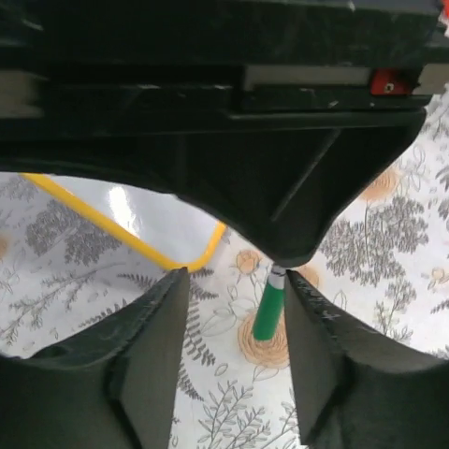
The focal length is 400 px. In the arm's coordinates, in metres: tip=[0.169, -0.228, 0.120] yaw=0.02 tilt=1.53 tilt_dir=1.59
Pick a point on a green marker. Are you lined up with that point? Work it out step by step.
Green marker: pixel (271, 303)
Going straight down, the gripper lands at: (233, 279)
Gap right in the image ~ 0.011 m
Gap up in the image ~ 0.011 m (measured parallel to the ground, though from here the point appears below the landing spot)
Image right, in the arm's axes = (cos(yaw), sin(yaw)) = (cos(0.02), sin(0.02)) = (1.000, 0.020)
Image up, in the arm's axes = (-sin(yaw), cos(yaw)) = (-0.020, 1.000)
Move = gap right * image right + gap up * image up = 0.011 * (1.000, 0.020) + 0.011 * (-0.020, 1.000) = (0.011, 0.011) m
Goal = tip + move = (0.169, -0.228) + (0.011, 0.011) = (0.180, -0.217) m
Length of the move = sqrt(0.011**2 + 0.011**2) = 0.016 m
Lined up (within 0.02 m)? 0.016 < 0.02, so yes
